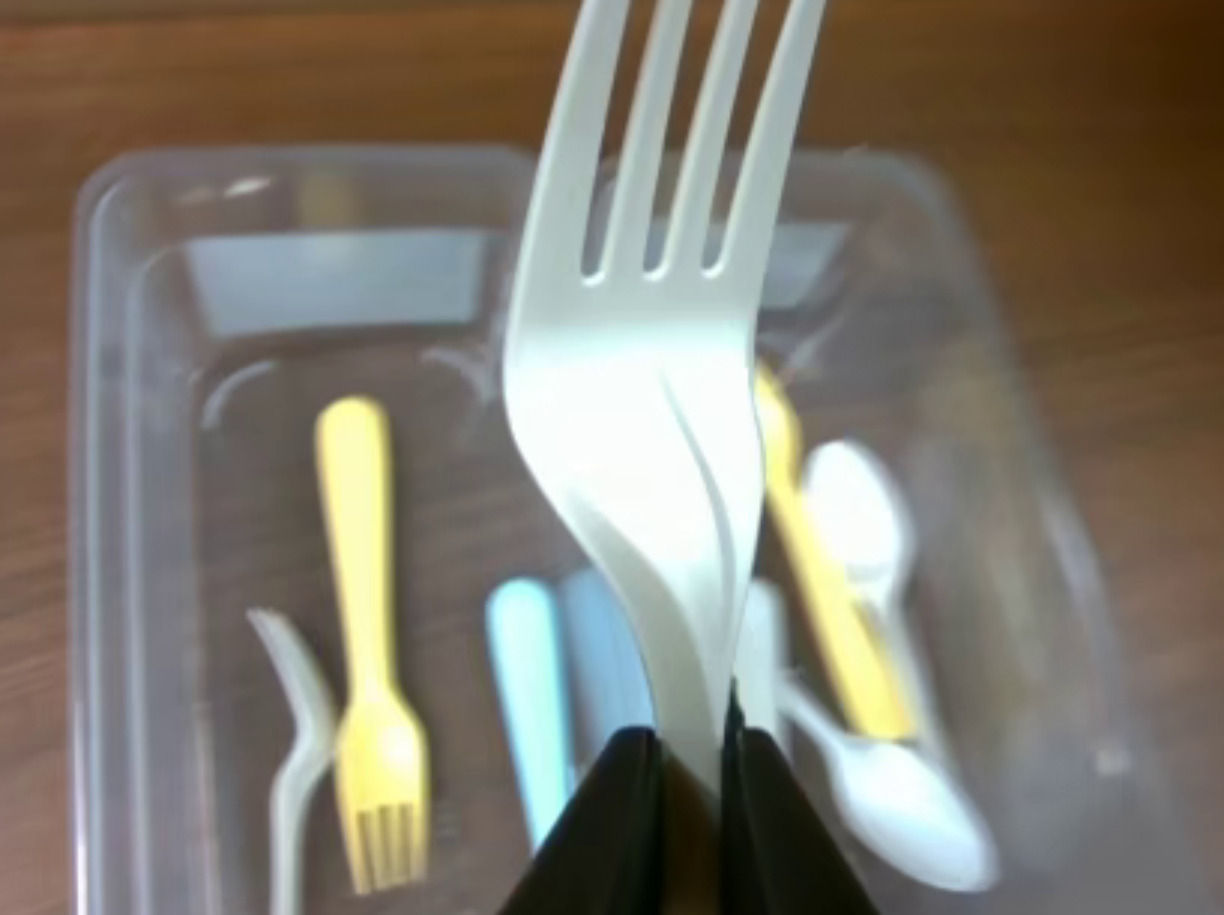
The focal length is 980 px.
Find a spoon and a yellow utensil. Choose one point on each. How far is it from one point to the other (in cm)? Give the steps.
Spoon: pixel (911, 814), depth ≈ 33.1 cm
Yellow utensil: pixel (378, 740), depth ≈ 30.6 cm
Gap across the image ≈ 17.7 cm
Depth gap = 33.1 - 30.6 = 2.5 cm
Total distance = sqrt(gap across the image^2 + depth gap^2) = sqrt(17.7^2 + 2.5^2) = 17.9 cm
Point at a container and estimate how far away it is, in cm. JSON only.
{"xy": [291, 267], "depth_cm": 31.4}
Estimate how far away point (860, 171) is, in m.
0.34
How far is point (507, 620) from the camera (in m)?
0.33
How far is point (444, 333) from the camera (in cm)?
37.0
